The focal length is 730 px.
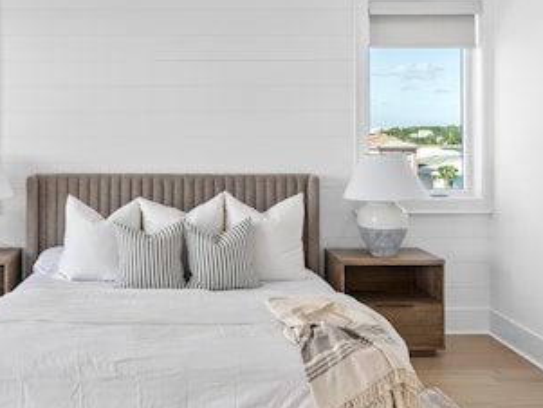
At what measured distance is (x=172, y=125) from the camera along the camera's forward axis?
492 cm

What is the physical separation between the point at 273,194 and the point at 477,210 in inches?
55.6

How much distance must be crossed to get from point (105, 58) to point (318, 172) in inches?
64.8

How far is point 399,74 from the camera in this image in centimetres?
526

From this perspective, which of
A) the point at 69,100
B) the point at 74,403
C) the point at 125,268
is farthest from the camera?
the point at 69,100

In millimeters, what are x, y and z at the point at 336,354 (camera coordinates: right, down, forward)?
(240, 571, 2937)

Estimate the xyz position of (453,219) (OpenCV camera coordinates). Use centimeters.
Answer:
(123, 9, 524)

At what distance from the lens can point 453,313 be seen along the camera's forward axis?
5.30 m

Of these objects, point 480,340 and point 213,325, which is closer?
point 213,325

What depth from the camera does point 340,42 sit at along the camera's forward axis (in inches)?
198

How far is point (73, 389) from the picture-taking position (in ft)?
9.14

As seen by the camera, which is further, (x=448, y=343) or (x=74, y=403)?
(x=448, y=343)

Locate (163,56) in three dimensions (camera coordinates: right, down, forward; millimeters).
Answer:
(-734, -998, 4876)

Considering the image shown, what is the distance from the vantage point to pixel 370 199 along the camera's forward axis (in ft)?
15.2

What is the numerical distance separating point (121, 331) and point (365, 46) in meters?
2.84

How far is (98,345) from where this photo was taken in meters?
2.91

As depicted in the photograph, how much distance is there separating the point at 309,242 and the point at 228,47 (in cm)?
142

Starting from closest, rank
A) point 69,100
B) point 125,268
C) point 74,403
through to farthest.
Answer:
1. point 74,403
2. point 125,268
3. point 69,100

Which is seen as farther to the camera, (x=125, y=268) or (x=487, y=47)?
(x=487, y=47)

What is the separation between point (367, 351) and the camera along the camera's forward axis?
116 inches

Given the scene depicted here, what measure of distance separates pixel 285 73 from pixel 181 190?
107 centimetres

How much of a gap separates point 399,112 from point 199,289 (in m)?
2.11

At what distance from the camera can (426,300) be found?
4.82 m
